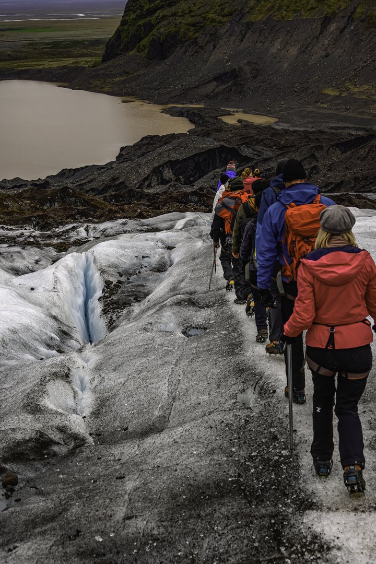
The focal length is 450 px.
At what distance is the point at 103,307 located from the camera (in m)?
11.9

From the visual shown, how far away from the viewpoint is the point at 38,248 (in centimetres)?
1756

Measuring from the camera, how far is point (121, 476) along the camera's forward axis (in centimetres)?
477

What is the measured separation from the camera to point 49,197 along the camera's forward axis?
88.7ft

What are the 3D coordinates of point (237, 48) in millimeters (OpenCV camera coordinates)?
(8497, -39726, 76562)

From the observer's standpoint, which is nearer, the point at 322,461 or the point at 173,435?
the point at 322,461

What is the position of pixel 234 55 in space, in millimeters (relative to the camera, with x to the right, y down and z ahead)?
(7791, -38160, 75750)

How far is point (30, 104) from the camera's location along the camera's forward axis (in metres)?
73.7

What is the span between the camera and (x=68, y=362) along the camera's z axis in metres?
7.57

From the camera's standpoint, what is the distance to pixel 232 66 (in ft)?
243

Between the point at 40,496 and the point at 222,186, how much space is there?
6.86m

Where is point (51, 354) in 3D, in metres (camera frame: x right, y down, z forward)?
(-2.83, 1.51, 9.35)

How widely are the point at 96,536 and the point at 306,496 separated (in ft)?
6.07

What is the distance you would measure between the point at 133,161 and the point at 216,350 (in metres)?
33.9

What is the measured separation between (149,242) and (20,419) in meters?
10.4

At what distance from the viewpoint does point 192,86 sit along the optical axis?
2982 inches

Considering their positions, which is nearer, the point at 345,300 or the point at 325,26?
the point at 345,300

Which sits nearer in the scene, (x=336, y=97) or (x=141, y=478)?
(x=141, y=478)

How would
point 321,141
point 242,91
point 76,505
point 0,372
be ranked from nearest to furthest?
point 76,505 < point 0,372 < point 321,141 < point 242,91

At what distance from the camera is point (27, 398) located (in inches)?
255

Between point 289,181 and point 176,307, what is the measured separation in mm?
5335

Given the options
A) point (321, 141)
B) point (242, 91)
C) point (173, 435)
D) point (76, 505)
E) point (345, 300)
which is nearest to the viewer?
point (345, 300)

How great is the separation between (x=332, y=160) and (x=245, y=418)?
3292cm
